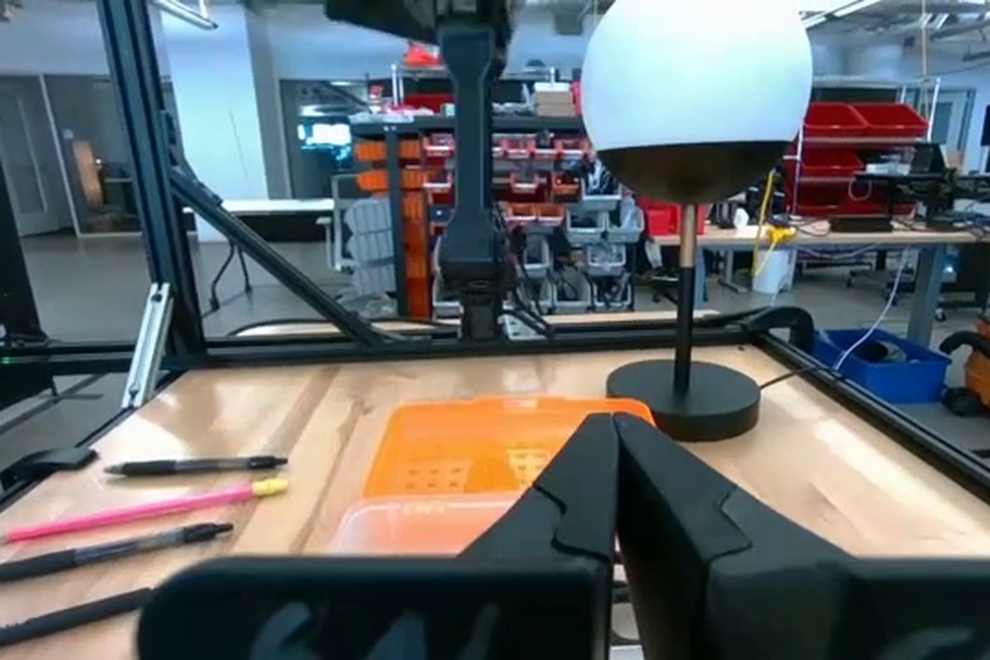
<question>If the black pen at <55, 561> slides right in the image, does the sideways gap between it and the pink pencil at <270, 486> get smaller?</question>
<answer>Yes.</answer>
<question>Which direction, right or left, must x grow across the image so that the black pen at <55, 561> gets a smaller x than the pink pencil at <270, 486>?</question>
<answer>Right.</answer>
